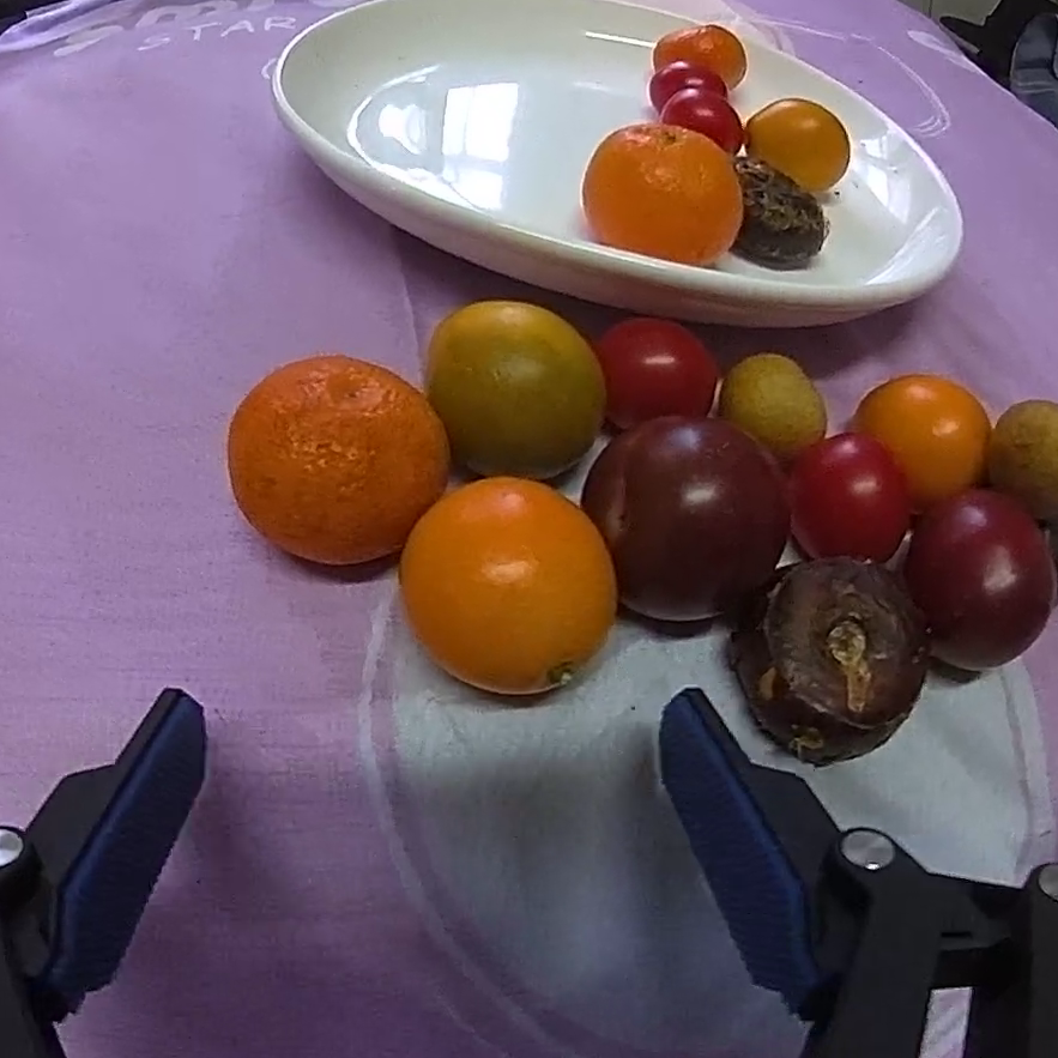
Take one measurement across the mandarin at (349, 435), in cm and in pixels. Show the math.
Actual size ≈ 4.1 cm
Endpoints: (269, 542), (396, 375)
Size in pixels = √((396 - 269)² + (542 - 375)²) = 210 px
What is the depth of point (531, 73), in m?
0.28
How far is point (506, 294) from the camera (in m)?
0.20
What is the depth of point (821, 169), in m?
0.22
